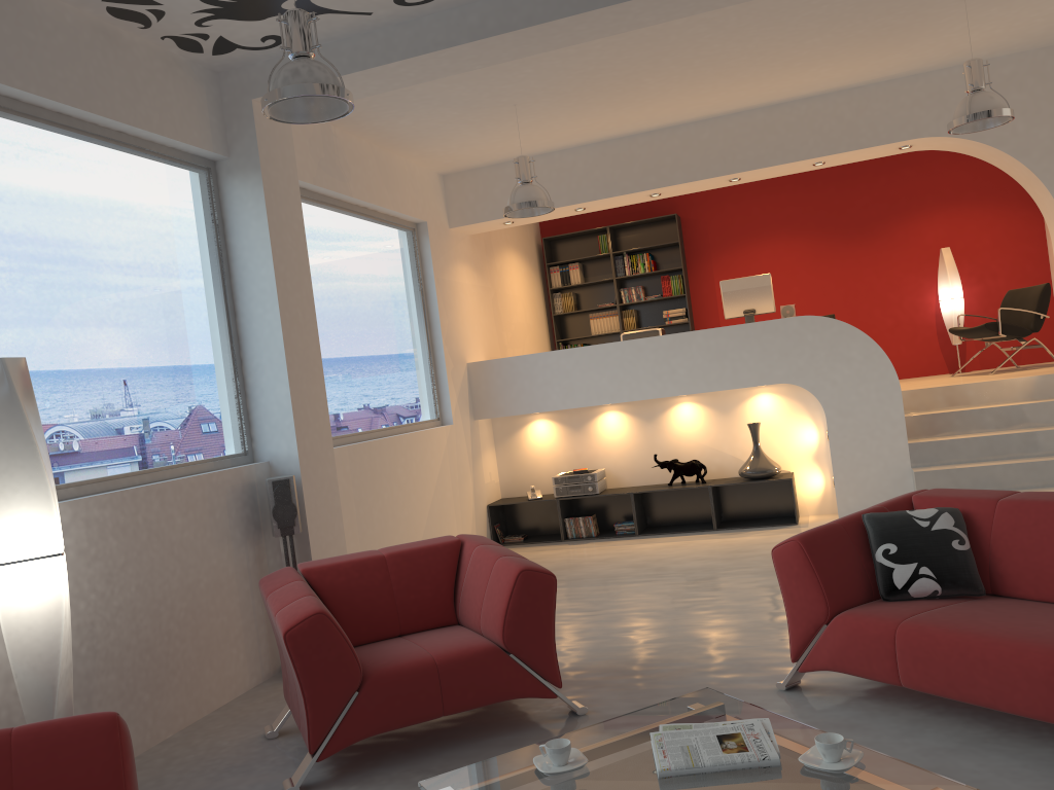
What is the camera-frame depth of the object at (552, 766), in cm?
273.4
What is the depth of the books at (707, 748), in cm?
269.5
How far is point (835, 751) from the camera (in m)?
2.491
